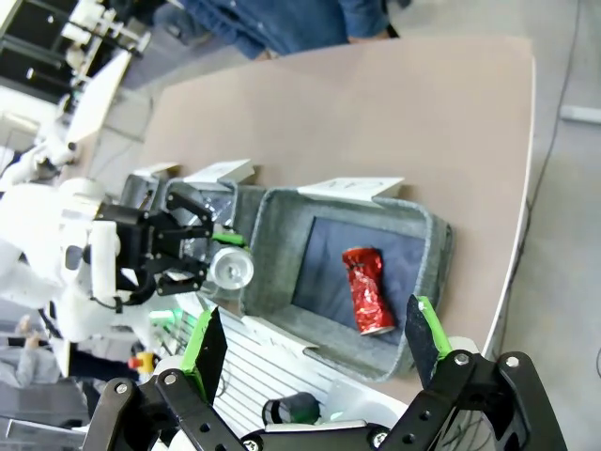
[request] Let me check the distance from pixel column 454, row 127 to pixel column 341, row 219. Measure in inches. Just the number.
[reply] 9
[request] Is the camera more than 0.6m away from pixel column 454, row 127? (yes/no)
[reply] no
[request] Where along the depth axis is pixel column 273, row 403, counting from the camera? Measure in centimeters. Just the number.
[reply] 65
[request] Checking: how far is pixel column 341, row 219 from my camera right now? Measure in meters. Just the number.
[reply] 0.56
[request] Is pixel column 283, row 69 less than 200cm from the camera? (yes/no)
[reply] yes
